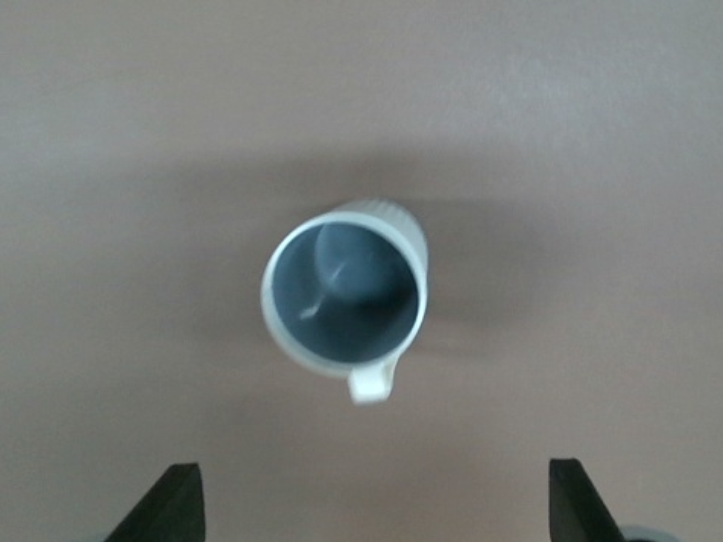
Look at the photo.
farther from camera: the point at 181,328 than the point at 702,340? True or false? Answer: True.
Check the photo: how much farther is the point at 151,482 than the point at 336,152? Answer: 7.9 cm.
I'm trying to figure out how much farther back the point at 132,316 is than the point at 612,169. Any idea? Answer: 7.7 cm.
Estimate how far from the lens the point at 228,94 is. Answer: 37.9 cm.
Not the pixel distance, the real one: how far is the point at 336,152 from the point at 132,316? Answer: 18.5 cm.
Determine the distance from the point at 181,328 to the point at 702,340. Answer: 35.1 cm.
